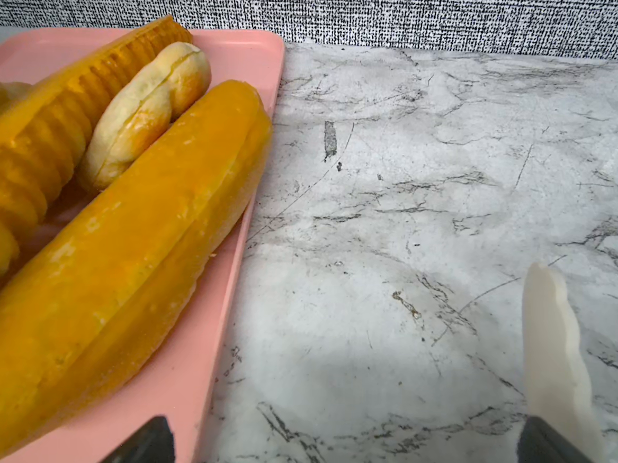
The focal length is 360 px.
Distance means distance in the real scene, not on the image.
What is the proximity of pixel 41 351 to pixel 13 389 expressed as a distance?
0.013 m

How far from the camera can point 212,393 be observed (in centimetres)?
17.0

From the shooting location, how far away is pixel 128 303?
0.150m

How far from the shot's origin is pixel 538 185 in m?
0.232

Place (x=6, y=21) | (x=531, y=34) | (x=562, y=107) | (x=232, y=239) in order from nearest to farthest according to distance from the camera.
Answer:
(x=232, y=239)
(x=562, y=107)
(x=531, y=34)
(x=6, y=21)

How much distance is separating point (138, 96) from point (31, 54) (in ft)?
0.882

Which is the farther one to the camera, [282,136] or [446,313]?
[282,136]

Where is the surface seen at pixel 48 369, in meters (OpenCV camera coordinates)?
(-0.089, 0.045, 0.134)

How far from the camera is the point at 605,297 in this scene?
0.586ft

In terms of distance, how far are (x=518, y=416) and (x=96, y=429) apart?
0.607ft

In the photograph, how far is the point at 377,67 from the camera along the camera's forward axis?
33.3 centimetres

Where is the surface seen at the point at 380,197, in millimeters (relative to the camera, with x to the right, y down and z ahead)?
(49, -21, 236)

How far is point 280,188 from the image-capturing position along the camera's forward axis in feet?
0.813

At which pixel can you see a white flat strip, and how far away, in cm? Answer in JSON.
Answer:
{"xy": [558, 349], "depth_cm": 11.0}

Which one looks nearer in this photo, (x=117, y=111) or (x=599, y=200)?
(x=117, y=111)

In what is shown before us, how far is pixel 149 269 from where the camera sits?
0.513 ft

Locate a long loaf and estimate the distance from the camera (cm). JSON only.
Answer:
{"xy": [89, 283], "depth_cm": 14.7}

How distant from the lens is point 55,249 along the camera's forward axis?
155 millimetres

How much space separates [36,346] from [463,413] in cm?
16.9
